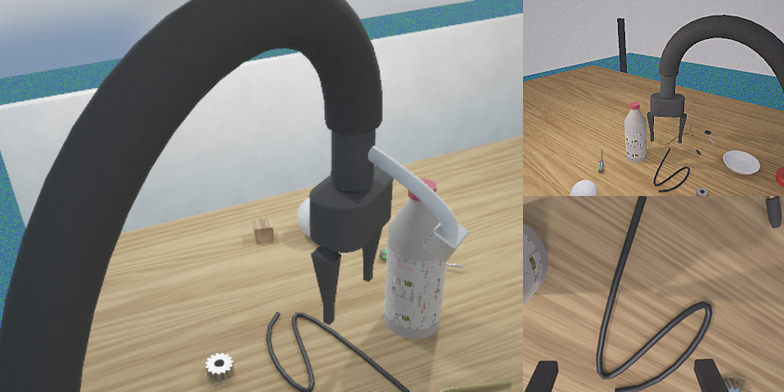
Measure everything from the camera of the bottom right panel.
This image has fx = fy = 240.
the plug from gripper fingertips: 0.154 m
